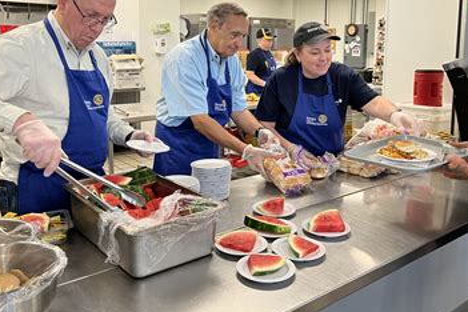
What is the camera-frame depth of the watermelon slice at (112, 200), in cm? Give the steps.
Edge pixels: (102, 193), (121, 205)
Actual span across the view ≈ 7.1 cm
Span in pixels = sqrt((121 - 102)^2 + (205 - 193)^2) = 22 px
Focal length ≈ 440 px
Depth = focal length * actual span / span in pixels = 440 * 7.1 / 22 = 142.0 cm
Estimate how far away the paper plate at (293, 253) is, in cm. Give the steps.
Edge pixels: (270, 248), (325, 248)
Actual span across the view ≈ 17.2 cm
Span in pixels = 325 - 270 = 55 px
Depth = focal length * actual span / span in pixels = 440 * 17.2 / 55 = 137.6 cm
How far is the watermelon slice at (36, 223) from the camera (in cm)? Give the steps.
Edge pixels: (23, 214), (46, 231)
Actual span across the view ≈ 9.0 cm
Span in pixels = sqrt((46 - 23)^2 + (231 - 214)^2) = 29 px
Depth = focal length * actual span / span in pixels = 440 * 9.0 / 29 = 136.6 cm
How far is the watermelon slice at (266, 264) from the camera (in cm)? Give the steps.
Edge pixels: (247, 264), (285, 263)
Actual span across the view ≈ 11.0 cm
Span in pixels = sqrt((285 - 247)^2 + (264 - 263)^2) = 38 px
Depth = focal length * actual span / span in pixels = 440 * 11.0 / 38 = 127.4 cm
